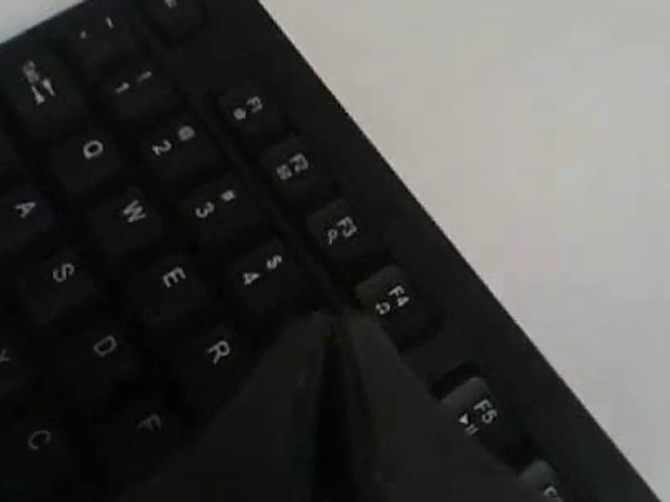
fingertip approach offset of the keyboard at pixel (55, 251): 62 mm
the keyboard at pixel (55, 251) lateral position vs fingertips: 58 mm to the left
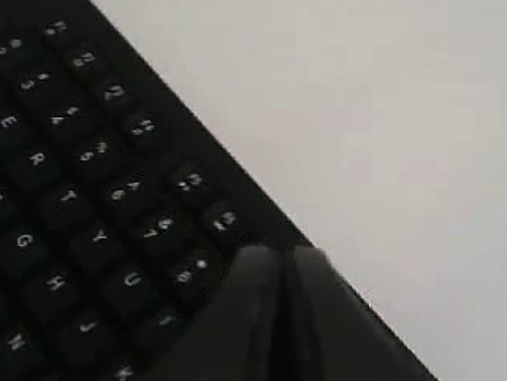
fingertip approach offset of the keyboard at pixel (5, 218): 131 mm
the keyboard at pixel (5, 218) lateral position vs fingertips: 87 mm to the left
